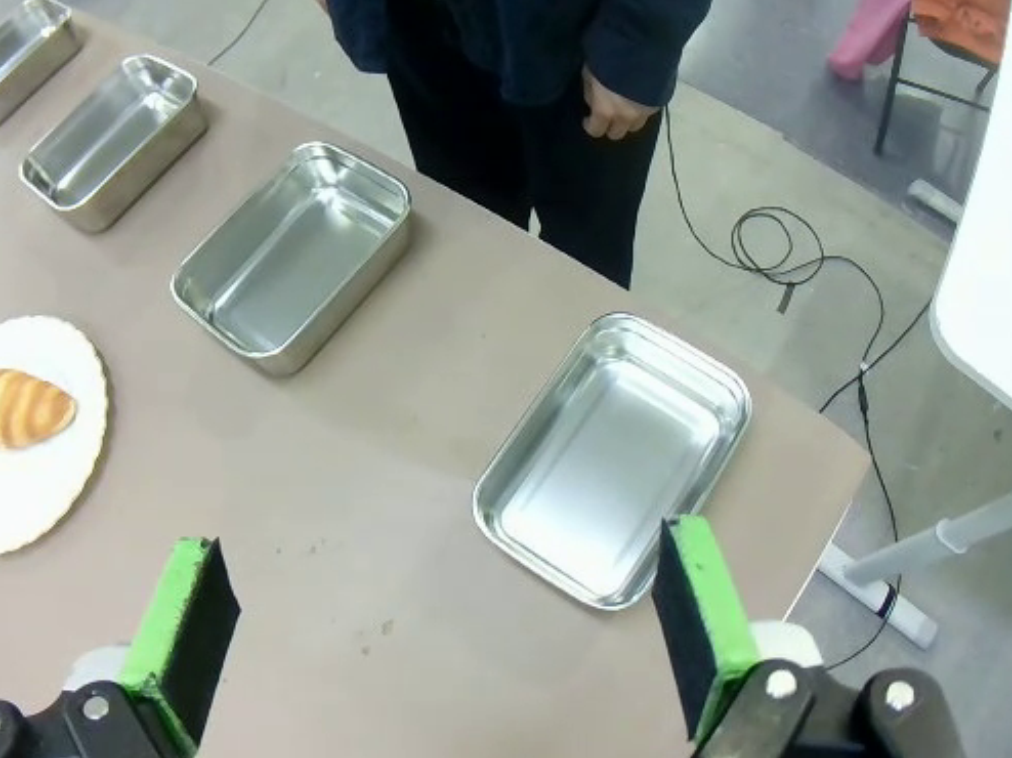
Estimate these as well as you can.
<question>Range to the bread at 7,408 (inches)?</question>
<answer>22.3 inches or so.</answer>
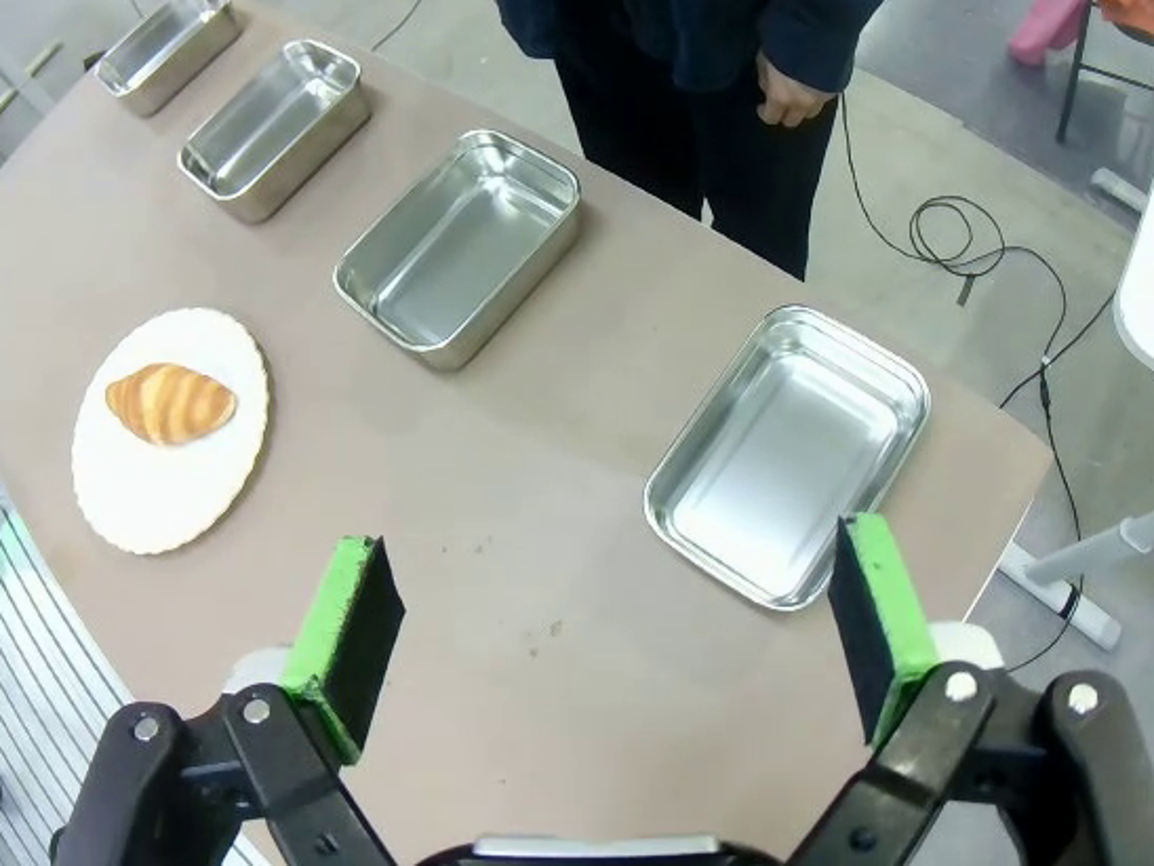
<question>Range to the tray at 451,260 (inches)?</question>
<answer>24.5 inches or so.</answer>
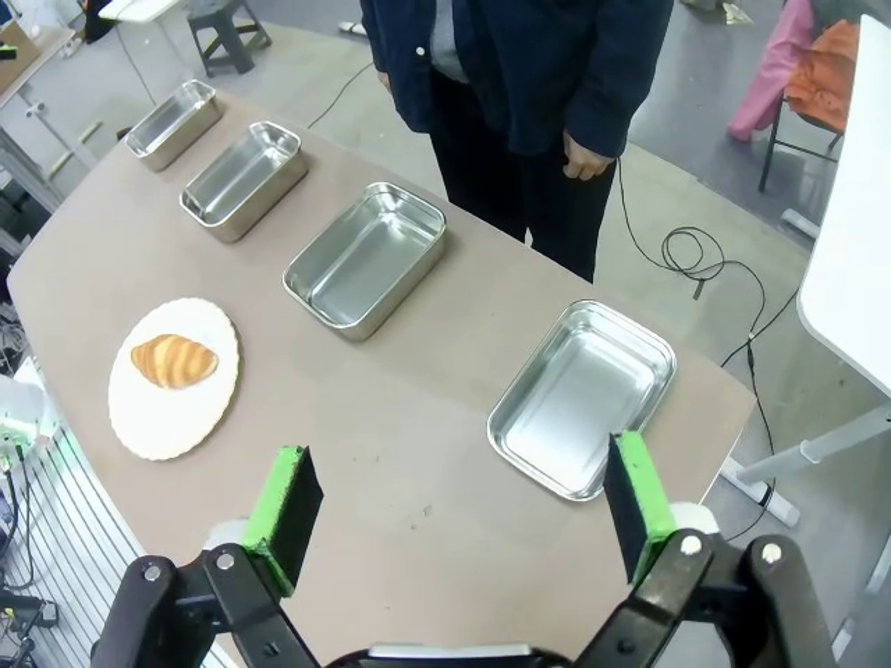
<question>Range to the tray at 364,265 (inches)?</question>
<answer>24.6 inches or so.</answer>
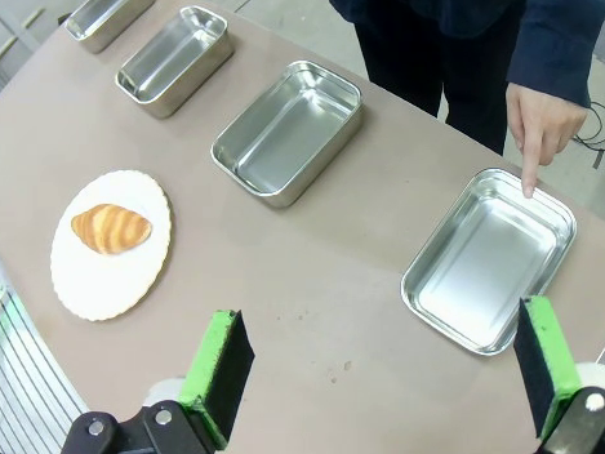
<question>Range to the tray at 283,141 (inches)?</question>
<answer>24.5 inches or so.</answer>
